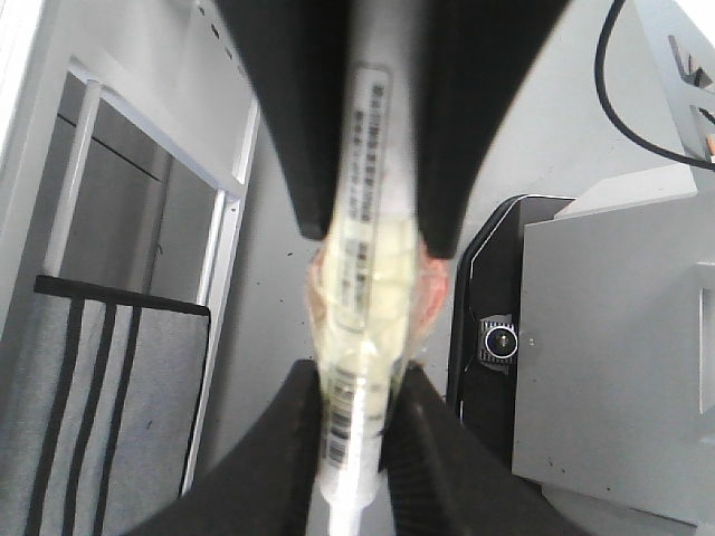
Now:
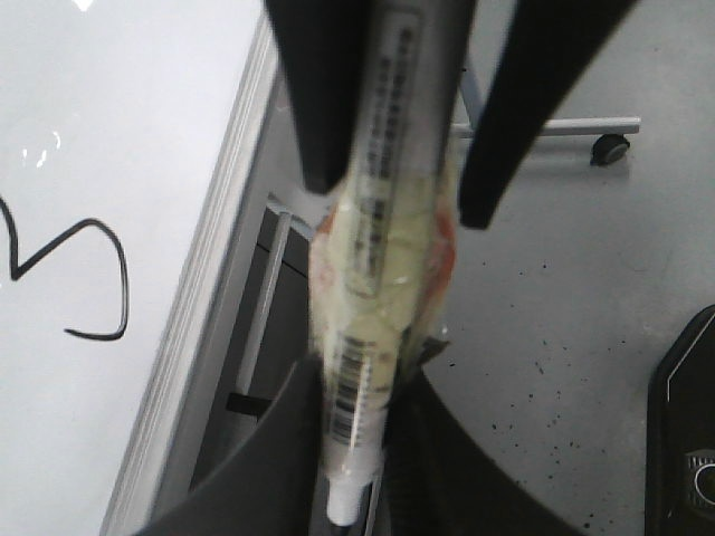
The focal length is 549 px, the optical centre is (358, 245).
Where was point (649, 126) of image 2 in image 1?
hidden
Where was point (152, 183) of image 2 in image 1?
out of view
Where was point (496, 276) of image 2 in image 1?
hidden
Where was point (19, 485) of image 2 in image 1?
out of view
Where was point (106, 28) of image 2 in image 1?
out of view
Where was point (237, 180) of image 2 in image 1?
[24, 33]
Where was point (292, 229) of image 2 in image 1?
[103, 101]
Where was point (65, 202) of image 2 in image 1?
out of view
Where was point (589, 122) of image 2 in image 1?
hidden
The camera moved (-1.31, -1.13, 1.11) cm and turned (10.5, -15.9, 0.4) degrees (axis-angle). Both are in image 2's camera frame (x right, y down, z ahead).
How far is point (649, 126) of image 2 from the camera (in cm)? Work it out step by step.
In image 1: hidden, so can't triangulate
Estimated depth ≈ 109.3 cm
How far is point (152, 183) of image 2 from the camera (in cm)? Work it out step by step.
In image 1: out of view, so can't triangulate
Estimated depth ≈ 27.8 cm
